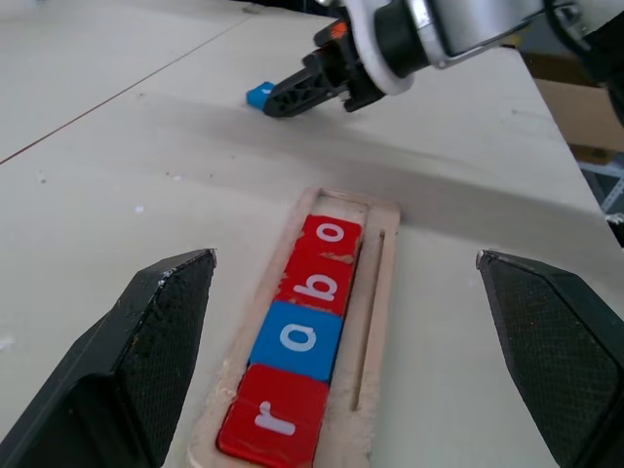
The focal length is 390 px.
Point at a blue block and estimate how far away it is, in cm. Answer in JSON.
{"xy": [297, 340], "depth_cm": 15.4}
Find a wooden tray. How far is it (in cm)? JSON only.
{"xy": [347, 429], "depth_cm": 13.4}
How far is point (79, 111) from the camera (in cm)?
27.5
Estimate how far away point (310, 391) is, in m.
0.138
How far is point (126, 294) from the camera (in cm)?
6.9
